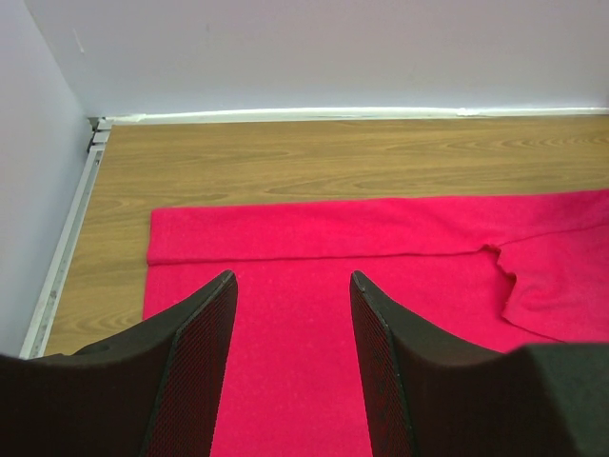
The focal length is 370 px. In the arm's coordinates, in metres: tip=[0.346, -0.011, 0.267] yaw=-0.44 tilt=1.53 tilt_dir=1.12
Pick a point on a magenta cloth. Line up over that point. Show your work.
Magenta cloth: at (506, 271)
Where the gripper would land: (287, 413)
Gap right in the picture ≈ 0.259 m
Gap up in the picture ≈ 0.156 m
Picture right, in the arm's axes = (cos(yaw), sin(yaw)) = (cos(-0.44), sin(-0.44)) = (0.905, -0.426)
Picture up, in the arm's axes = (-sin(yaw), cos(yaw)) = (0.426, 0.905)
Move = gap right × picture right + gap up × picture up = 0.259 × (0.905, -0.426) + 0.156 × (0.426, 0.905) = (0.301, 0.031) m
New position = tip + move = (0.346, -0.011) + (0.301, 0.031) = (0.647, 0.020) m
Length of the move = √(0.301² + 0.031²) = 0.303 m
Lined up before moving (within 0.02 m)? 0.303 ≥ 0.02, so no
